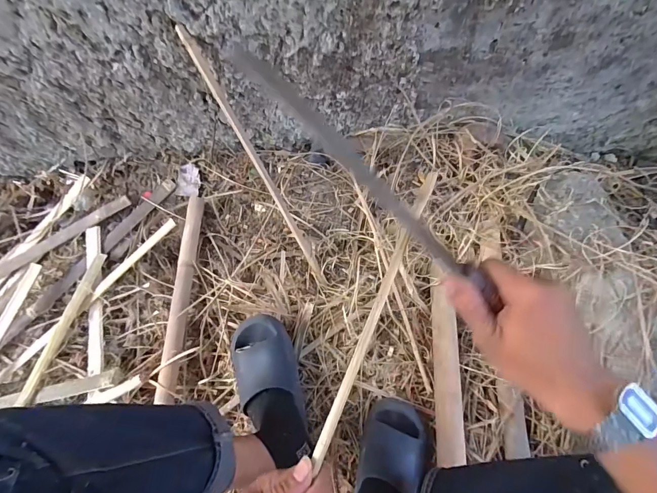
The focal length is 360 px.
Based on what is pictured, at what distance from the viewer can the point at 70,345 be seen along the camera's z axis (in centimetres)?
79.6

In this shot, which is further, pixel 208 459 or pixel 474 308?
pixel 208 459

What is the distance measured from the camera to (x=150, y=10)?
59.2 centimetres

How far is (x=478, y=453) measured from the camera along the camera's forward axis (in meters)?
0.664

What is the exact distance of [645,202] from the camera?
39.71 inches

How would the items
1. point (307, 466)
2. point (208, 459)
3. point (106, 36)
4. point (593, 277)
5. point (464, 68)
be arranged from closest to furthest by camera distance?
point (307, 466), point (208, 459), point (106, 36), point (593, 277), point (464, 68)

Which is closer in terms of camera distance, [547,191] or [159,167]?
[547,191]

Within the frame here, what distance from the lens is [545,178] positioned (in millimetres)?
797

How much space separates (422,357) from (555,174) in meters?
0.513

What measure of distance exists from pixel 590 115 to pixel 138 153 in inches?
46.23

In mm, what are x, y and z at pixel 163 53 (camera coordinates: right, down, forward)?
(-301, -352, 655)

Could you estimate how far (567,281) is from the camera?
713mm

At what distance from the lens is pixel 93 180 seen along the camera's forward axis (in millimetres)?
863

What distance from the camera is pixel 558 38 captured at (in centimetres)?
74.1

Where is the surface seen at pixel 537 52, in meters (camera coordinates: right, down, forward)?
(0.444, -0.412, 0.765)

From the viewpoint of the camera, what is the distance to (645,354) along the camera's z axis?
2.081ft

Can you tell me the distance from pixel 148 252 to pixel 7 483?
55.9cm

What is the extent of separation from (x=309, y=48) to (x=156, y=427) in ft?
2.213

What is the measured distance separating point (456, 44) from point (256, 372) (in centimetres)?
75.5

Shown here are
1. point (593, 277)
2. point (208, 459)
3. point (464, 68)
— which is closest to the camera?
point (208, 459)

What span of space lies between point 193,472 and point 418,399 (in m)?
0.435

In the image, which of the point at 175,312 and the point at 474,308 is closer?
the point at 474,308

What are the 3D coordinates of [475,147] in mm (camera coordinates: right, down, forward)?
(351, -236, 858)
